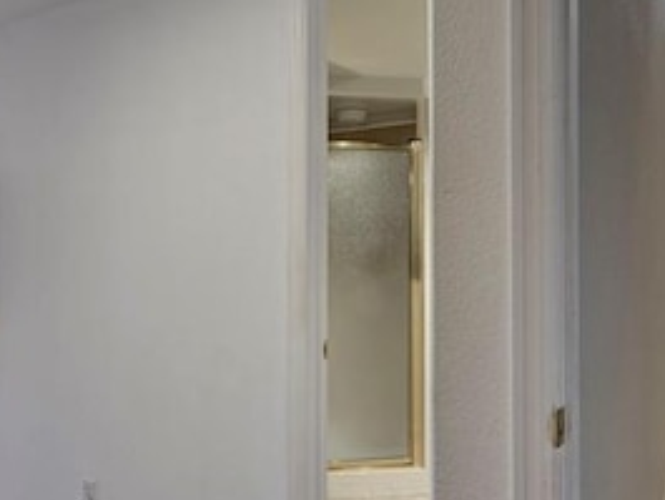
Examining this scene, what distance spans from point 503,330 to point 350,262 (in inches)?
136

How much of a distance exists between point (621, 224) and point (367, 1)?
1816mm

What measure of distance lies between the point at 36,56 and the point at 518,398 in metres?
2.51

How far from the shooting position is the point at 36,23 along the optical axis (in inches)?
112

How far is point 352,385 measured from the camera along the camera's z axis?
178 inches

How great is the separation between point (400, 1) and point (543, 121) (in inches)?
85.1

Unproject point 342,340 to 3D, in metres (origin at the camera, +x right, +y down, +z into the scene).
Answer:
(0.05, 0.56, 4.54)

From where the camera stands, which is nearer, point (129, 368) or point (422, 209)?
point (129, 368)

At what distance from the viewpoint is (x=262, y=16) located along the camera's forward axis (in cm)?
228

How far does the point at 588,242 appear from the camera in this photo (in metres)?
1.36

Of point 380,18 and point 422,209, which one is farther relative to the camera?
point 422,209

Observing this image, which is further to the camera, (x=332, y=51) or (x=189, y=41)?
(x=332, y=51)

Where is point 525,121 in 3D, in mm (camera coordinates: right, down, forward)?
(276, -186, 1085)

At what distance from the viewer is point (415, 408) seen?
4276 mm

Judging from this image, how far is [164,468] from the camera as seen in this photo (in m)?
2.46

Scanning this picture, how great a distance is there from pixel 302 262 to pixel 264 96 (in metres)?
0.53

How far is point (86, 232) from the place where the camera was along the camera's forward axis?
2.68m

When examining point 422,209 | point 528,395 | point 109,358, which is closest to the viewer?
point 528,395

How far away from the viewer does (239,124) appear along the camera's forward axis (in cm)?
232

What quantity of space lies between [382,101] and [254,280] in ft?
8.27

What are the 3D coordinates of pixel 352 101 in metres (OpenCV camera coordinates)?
(0.11, -0.92, 4.55)

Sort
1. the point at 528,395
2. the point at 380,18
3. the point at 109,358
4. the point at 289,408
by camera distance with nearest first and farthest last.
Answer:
the point at 528,395
the point at 289,408
the point at 109,358
the point at 380,18

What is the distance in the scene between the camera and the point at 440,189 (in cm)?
115
